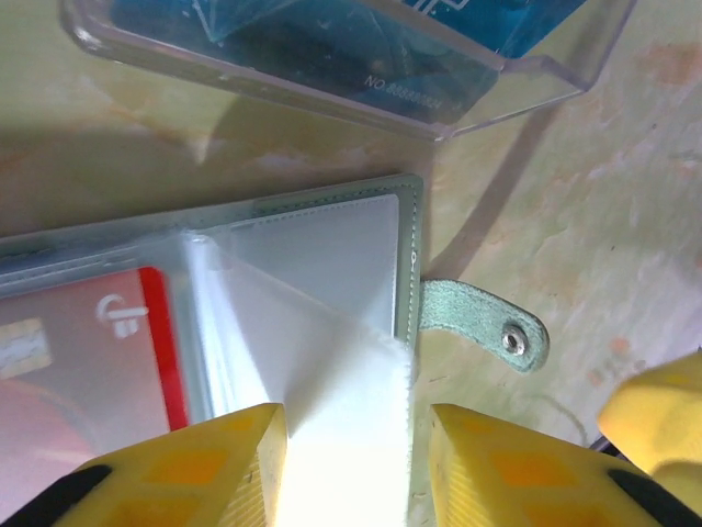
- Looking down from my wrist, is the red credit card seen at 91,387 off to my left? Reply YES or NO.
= YES
